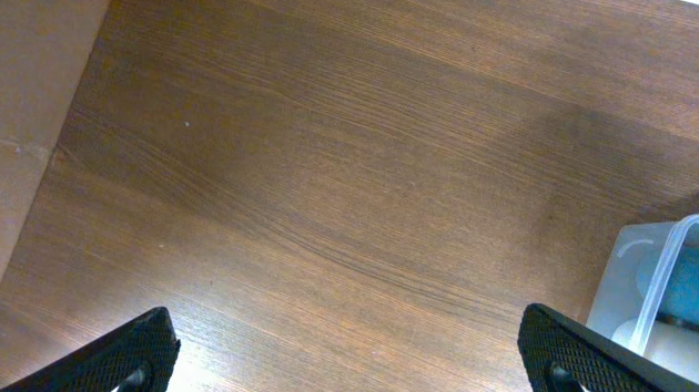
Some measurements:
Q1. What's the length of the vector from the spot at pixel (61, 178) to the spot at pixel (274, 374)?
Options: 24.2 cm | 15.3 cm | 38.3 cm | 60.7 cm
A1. 38.3 cm

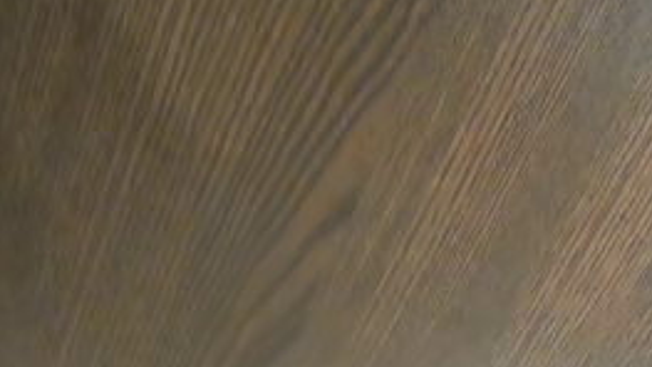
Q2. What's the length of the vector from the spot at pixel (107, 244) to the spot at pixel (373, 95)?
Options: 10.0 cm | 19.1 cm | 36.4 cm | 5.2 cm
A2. 10.0 cm

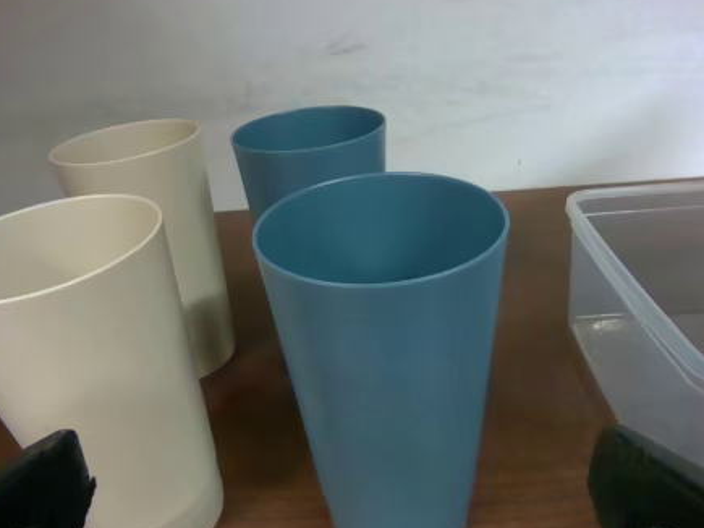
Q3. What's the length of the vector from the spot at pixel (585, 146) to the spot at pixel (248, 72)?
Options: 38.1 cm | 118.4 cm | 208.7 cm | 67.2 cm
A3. 38.1 cm

